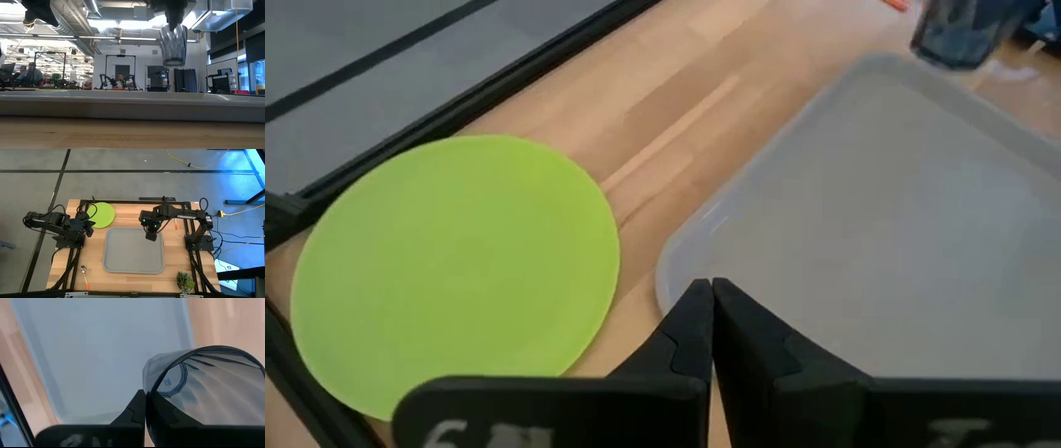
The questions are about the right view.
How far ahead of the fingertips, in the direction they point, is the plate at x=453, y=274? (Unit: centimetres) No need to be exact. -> 21
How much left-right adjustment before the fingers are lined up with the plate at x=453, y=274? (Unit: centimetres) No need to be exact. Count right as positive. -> -19
